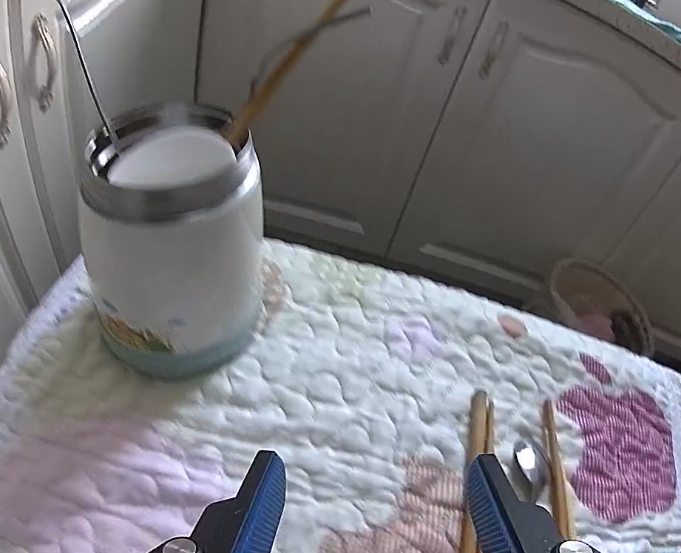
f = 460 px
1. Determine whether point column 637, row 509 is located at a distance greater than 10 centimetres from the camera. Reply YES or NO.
YES.
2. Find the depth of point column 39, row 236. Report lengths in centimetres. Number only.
46.2
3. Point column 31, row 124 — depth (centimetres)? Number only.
38.6
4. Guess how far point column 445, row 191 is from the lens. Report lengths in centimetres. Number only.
88.6
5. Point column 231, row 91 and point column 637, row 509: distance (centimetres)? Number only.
87.4
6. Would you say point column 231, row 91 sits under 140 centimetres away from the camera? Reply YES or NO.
YES.
